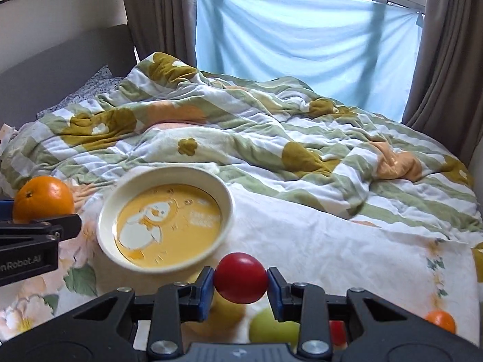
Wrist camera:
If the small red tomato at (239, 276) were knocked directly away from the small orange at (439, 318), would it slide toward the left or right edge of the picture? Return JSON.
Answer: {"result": "left"}
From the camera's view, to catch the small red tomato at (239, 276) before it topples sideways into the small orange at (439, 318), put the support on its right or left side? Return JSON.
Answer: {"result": "right"}
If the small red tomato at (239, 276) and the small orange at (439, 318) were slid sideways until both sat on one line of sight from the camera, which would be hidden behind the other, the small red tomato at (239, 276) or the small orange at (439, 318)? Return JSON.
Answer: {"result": "the small orange"}
